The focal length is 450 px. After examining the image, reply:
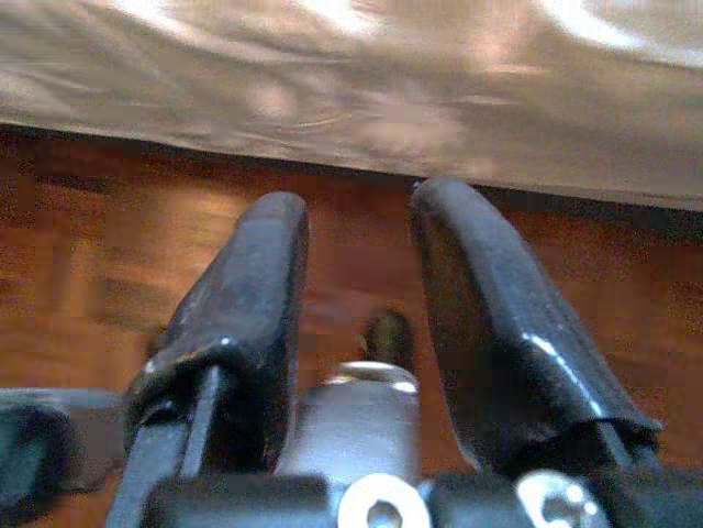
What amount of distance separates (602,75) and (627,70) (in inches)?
0.49

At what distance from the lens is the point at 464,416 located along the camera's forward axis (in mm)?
71

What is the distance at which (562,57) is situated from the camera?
241 mm

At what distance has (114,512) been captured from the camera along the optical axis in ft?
0.197

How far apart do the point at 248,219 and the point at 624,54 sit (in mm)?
252

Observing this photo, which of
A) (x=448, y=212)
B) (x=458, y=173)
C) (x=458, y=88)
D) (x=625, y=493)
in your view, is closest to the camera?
(x=625, y=493)

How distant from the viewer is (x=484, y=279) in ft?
0.206

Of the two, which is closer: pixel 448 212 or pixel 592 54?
pixel 448 212

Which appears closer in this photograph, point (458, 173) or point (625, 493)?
point (625, 493)

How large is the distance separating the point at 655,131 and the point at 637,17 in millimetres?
109

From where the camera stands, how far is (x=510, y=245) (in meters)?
0.068

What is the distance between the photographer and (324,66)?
10.95 inches

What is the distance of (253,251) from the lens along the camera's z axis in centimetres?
6.6

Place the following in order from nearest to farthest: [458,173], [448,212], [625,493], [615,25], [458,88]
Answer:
[625,493] < [448,212] < [615,25] < [458,88] < [458,173]

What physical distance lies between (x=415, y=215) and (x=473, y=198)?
0.052 feet

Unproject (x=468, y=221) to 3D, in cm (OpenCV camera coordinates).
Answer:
(2.0, -0.6, 7.3)

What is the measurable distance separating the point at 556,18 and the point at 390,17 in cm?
8.4

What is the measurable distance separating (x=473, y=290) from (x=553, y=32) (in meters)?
0.221

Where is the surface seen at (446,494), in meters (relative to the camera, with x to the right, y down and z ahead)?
(0.012, 0.029, 0.053)

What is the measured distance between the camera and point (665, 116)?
0.278m

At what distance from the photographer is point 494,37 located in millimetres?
233

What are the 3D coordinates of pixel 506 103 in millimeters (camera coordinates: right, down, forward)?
(101, -100, 284)

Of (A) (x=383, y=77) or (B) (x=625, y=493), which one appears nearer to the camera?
(B) (x=625, y=493)
